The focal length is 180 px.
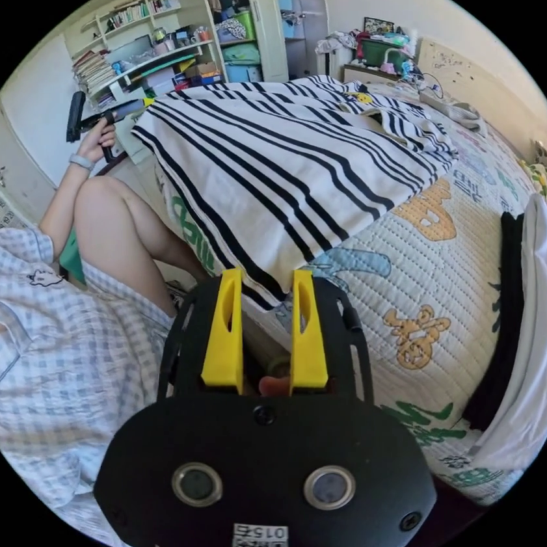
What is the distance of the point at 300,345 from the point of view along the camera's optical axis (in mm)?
70

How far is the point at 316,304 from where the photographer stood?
8.8cm

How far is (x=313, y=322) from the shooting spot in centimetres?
8.0

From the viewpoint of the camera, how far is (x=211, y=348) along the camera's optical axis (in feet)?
0.222

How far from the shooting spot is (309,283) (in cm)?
10.1

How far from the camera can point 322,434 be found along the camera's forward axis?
39 millimetres

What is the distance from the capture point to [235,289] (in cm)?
9.7

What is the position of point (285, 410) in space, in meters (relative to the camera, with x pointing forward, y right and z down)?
(0.045, 0.004, 0.040)

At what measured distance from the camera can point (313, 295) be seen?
0.304 ft

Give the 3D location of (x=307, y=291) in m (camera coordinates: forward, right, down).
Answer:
(0.095, 0.018, 0.010)

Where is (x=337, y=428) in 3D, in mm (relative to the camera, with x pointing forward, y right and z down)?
(40, 19, 44)

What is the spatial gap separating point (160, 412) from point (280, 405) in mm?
38

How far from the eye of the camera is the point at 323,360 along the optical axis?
0.213 ft
